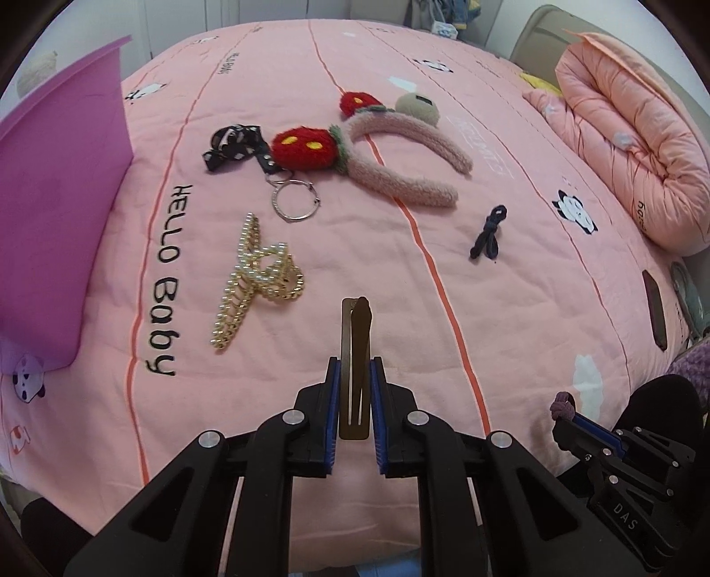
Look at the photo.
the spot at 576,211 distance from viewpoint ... 325 millimeters.
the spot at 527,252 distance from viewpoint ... 251 millimeters.
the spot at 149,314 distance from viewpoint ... 166 millimeters.
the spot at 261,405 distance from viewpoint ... 154 millimeters.
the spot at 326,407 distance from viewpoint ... 87 millimeters.
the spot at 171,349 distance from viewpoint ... 159 millimeters.
